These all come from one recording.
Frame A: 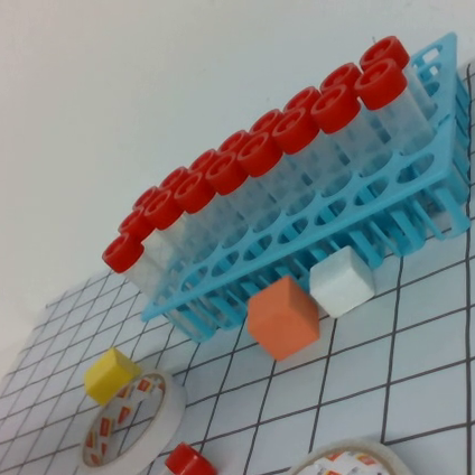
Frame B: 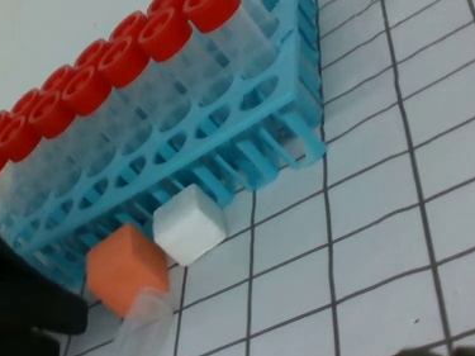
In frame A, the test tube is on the right.
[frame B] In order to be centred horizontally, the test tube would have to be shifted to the right.
